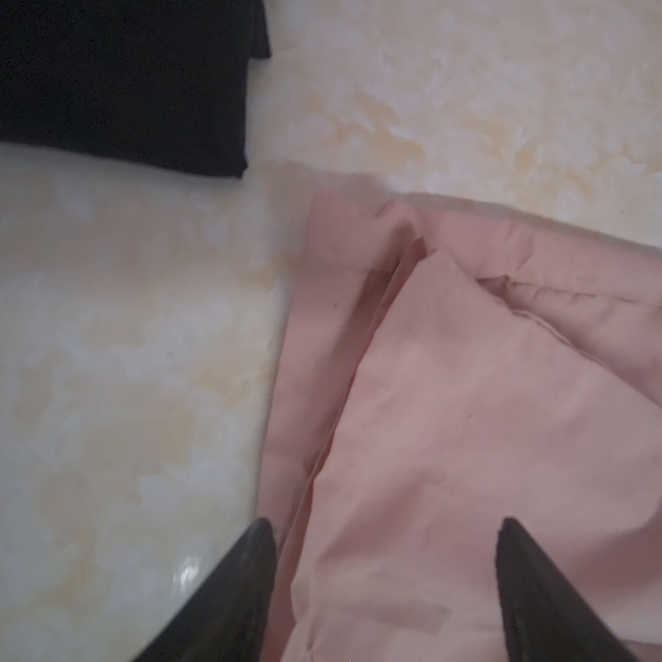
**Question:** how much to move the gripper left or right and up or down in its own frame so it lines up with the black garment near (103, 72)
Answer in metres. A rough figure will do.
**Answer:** left by 0.12 m, up by 0.11 m

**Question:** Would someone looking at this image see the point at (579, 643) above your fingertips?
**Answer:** no

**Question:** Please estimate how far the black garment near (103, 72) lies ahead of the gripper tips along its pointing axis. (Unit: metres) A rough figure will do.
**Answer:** 0.14 m

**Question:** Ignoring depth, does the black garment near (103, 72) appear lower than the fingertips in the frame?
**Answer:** no

